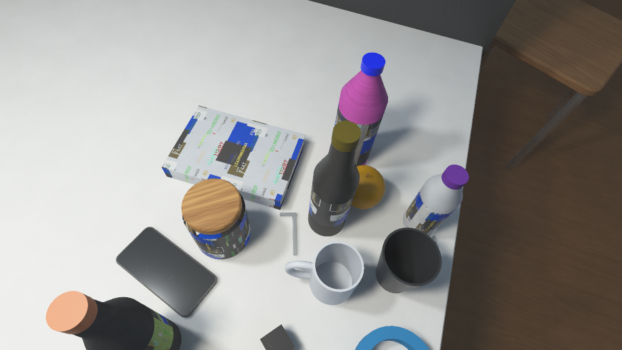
which farther the cup at <407, 260> vs the bottle at <334, 181> ... the cup
the cup at <407, 260>–the mug at <332, 271> distance ... 11.4 cm
depth reading for the point at <101, 105> ... 67.5 cm
the mug at <332, 271> depth value ... 53.7 cm
the point at <382, 17> camera distance ... 84.5 cm
